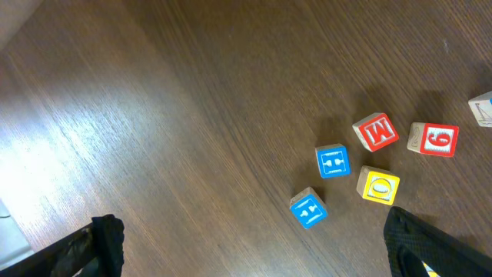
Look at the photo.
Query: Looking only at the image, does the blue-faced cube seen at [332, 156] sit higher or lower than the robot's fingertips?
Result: higher
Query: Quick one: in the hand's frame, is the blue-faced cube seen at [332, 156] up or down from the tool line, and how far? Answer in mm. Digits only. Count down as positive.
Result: 60
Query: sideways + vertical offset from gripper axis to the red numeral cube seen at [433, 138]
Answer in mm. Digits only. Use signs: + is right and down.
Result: (182, 34)
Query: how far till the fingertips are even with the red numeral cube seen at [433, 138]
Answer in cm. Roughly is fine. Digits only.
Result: 15
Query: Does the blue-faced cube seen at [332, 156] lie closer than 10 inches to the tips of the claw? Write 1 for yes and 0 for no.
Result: 1
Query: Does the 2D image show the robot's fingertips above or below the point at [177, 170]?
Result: below
